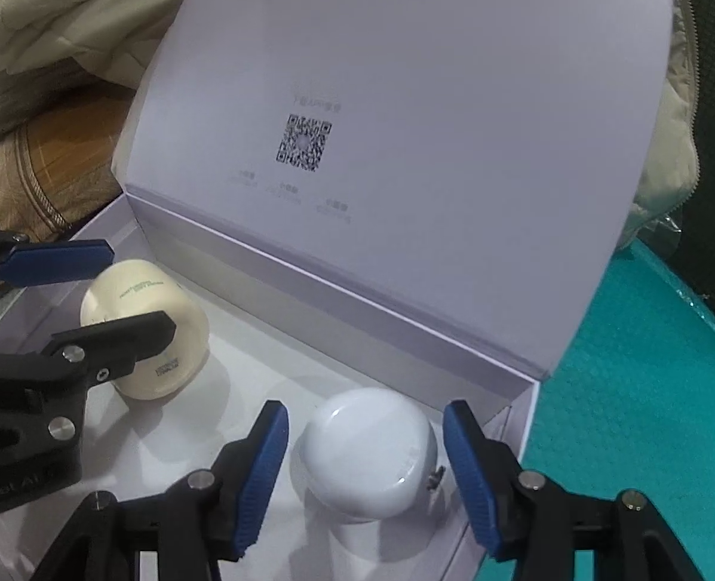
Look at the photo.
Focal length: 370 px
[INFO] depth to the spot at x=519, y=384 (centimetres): 11
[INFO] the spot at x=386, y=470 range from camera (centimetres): 11
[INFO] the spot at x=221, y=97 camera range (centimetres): 13
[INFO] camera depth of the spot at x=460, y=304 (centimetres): 11
